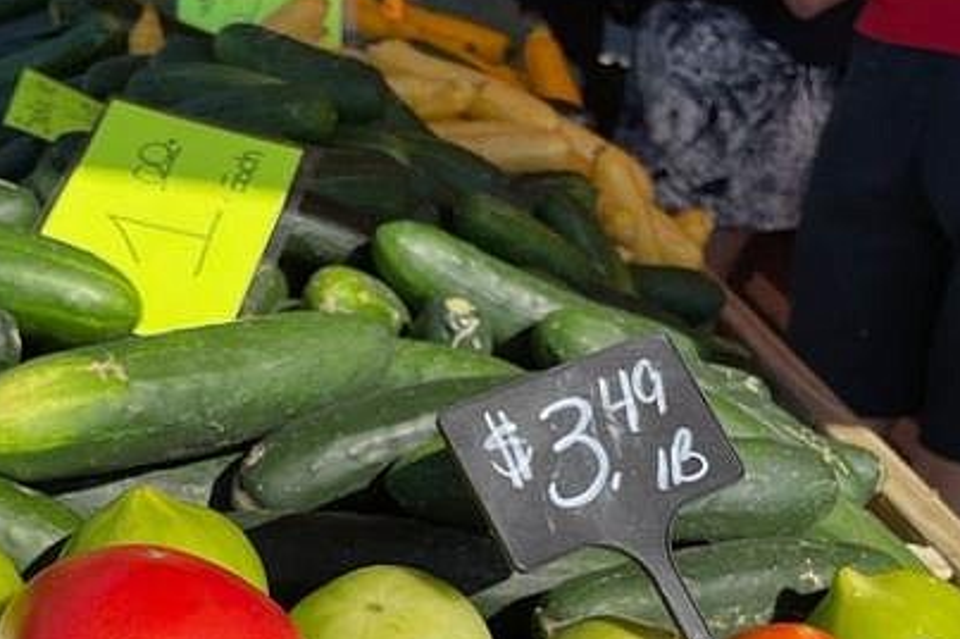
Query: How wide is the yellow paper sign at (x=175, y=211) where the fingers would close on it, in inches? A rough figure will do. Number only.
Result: 3
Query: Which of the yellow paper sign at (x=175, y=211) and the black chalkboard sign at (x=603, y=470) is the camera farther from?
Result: yellow paper sign
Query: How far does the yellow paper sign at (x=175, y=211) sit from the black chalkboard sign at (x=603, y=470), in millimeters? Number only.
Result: 283
